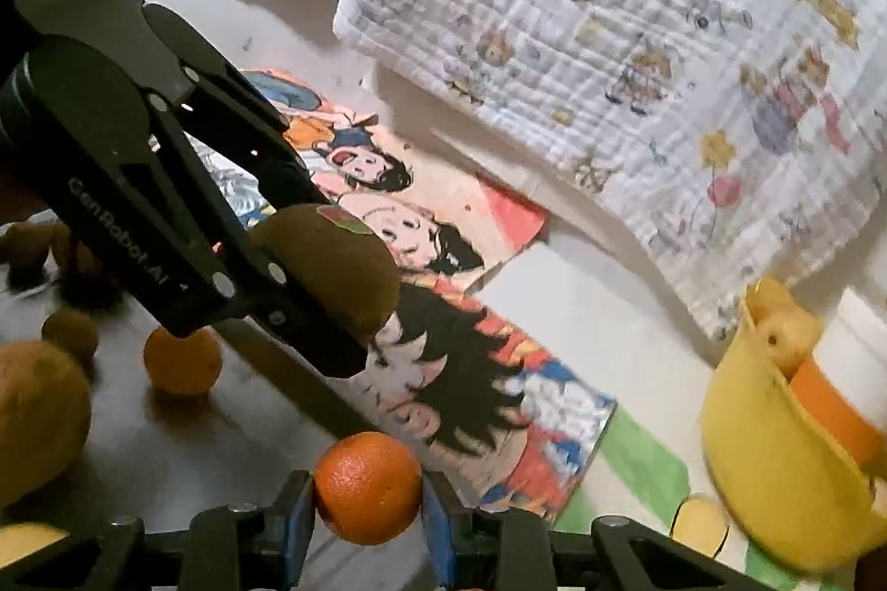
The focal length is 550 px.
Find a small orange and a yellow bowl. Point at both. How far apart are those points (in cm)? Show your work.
Small orange: at (368, 485), depth ≈ 14.4 cm
Yellow bowl: at (790, 485), depth ≈ 23.1 cm
Offset in the image plane ≈ 23.4 cm
Depth offset = 23.1 - 14.4 = 8.7 cm
Distance = √(offset in the image plane² + depth offset²) = √(23.4² + 8.7²) = 25.0 cm
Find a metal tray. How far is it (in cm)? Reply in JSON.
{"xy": [162, 462], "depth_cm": 21.2}
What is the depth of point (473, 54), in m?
0.406
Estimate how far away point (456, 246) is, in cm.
41.9
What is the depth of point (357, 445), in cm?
15.2
